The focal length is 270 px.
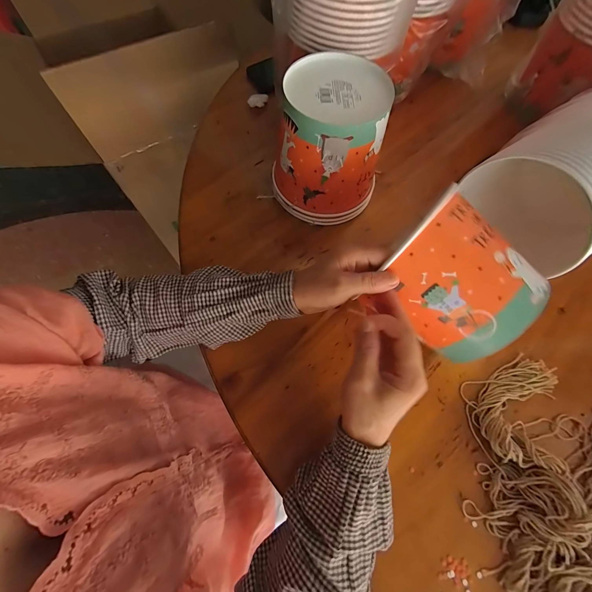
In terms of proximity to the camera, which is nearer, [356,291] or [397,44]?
[356,291]

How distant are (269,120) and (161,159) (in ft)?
1.234

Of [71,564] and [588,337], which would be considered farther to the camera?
[588,337]

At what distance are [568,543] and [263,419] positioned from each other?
329mm

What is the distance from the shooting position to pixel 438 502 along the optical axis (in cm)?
30.1

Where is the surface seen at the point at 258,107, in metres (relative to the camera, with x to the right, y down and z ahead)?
(-0.072, -0.364, 0.525)

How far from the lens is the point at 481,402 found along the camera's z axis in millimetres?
337

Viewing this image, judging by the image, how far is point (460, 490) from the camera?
0.306m

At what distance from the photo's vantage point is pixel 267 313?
29.3 cm

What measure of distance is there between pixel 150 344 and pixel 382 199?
41.3cm

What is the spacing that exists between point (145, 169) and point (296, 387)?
70.3cm

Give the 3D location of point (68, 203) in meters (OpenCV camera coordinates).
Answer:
(-1.137, -0.460, 1.359)

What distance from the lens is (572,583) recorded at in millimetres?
267

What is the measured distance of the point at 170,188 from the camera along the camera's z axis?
2.593 ft

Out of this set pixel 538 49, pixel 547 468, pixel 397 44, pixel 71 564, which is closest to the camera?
pixel 71 564

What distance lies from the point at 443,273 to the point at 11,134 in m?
0.802

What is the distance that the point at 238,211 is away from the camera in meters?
0.435

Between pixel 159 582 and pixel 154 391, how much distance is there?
19.3cm

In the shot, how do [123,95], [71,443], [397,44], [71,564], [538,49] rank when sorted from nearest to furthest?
[71,564]
[71,443]
[397,44]
[538,49]
[123,95]

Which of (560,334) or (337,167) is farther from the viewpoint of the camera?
(560,334)

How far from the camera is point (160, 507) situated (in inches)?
11.04

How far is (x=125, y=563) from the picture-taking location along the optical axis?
0.711 feet

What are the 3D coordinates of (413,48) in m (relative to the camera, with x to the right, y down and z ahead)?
(0.201, -0.421, 0.462)
